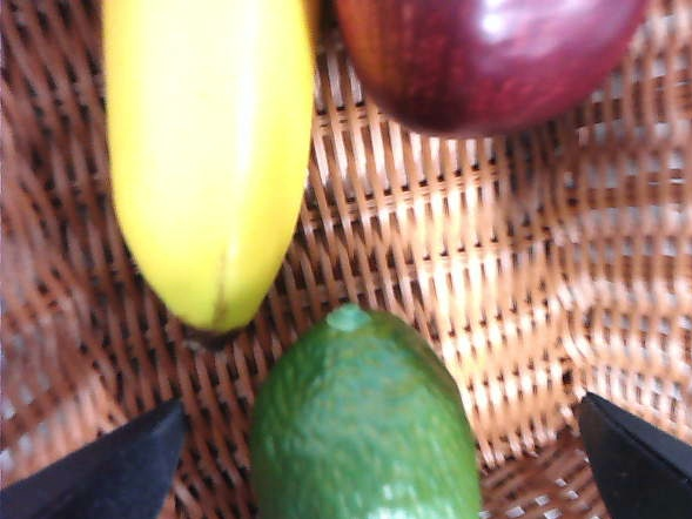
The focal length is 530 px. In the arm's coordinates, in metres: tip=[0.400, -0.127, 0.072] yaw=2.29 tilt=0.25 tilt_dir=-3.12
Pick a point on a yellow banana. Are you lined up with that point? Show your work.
Yellow banana: at (208, 152)
Where the gripper would land: (388, 410)
Gap right in the image ≈ -0.036 m
Gap up in the image ≈ 0.058 m
Image right, in the arm's axes = (cos(yaw), sin(yaw)) = (cos(2.29), sin(2.29)) = (-0.659, 0.752)
Image up, in the arm's axes = (-sin(yaw), cos(yaw)) = (-0.752, -0.659)
Move = gap right × image right + gap up × image up = -0.036 × (-0.659, 0.752) + 0.058 × (-0.752, -0.659) = (-0.020, -0.065) m
Goal = tip + move = (0.400, -0.127) + (-0.020, -0.065) = (0.380, -0.192) m
Distance to move = √((-0.020)² + (-0.065)²) = 0.068 m
Lined up (within 0.02 m)? 0.068 ≥ 0.02, so no
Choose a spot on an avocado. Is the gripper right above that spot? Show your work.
Avocado: at (365, 444)
Where the gripper would land: (388, 410)
Gap right in the image ≈ -0.007 m
Gap up in the image ≈ 0.000 m
Image right, in the arm's axes = (cos(yaw), sin(yaw)) = (cos(2.29), sin(2.29)) = (-0.659, 0.752)
Image up, in the arm's axes = (-sin(yaw), cos(yaw)) = (-0.752, -0.659)
Move = gap right × image right + gap up × image up = -0.007 × (-0.659, 0.752) + 0.000 × (-0.752, -0.659) = (0.005, -0.005) m
Goal = tip + move = (0.400, -0.127) + (0.005, -0.005) = (0.405, -0.132) m
Distance to move = √(0.005² + (-0.005)²) = 0.007 m
Lined up (within 0.02 m)? 0.007 < 0.02, so yes
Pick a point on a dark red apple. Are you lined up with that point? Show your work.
Dark red apple: at (489, 53)
Where the gripper would land: (388, 410)
Gap right in the image ≈ 0.016 m
Gap up in the image ≈ 0.074 m
Image right, in the arm's axes = (cos(yaw), sin(yaw)) = (cos(2.29), sin(2.29)) = (-0.659, 0.752)
Image up, in the arm's axes = (-sin(yaw), cos(yaw)) = (-0.752, -0.659)
Move = gap right × image right + gap up × image up = 0.016 × (-0.659, 0.752) + 0.074 × (-0.752, -0.659) = (-0.066, -0.037) m
Goal = tip + move = (0.400, -0.127) + (-0.066, -0.037) = (0.334, -0.164) m
Distance to move = √((-0.066)² + (-0.037)²) = 0.076 m
Lined up (within 0.02 m)? 0.076 ≥ 0.02, so no
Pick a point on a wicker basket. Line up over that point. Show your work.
Wicker basket: at (494, 305)
Where the gripper would land: (388, 410)
Gap right in the image ≈ 0.040 m
Gap up in the image ≈ 0.015 m
Image right, in the arm's axes = (cos(yaw), sin(yaw)) = (cos(2.29), sin(2.29)) = (-0.659, 0.752)
Image up, in the arm's axes = (-sin(yaw), cos(yaw)) = (-0.752, -0.659)
Move = gap right × image right + gap up × image up = 0.040 × (-0.659, 0.752) + 0.015 × (-0.752, -0.659) = (-0.038, 0.020) m
Goal = tip + move = (0.400, -0.127) + (-0.038, 0.020) = (0.362, -0.107) m
Distance to move = √((-0.038)² + 0.020²) = 0.043 m
Lined up before moving (within 0.02 m)? 0.043 ≥ 0.02, so no
